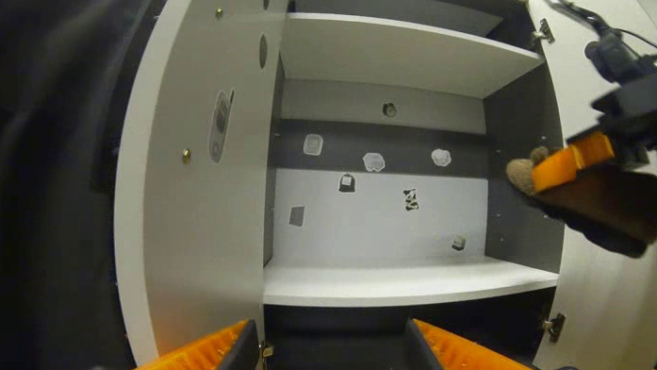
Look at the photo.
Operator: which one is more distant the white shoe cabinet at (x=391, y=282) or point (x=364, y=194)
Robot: point (x=364, y=194)
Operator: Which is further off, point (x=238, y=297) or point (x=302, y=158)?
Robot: point (x=302, y=158)
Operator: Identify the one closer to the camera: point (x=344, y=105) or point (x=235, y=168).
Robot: point (x=235, y=168)
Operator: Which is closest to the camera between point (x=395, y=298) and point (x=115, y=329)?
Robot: point (x=395, y=298)
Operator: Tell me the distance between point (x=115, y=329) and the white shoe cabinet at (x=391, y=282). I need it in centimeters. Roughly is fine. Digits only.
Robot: 64
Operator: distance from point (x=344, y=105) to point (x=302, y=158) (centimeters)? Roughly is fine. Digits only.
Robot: 16
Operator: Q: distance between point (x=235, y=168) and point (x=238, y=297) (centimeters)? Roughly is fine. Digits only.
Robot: 11
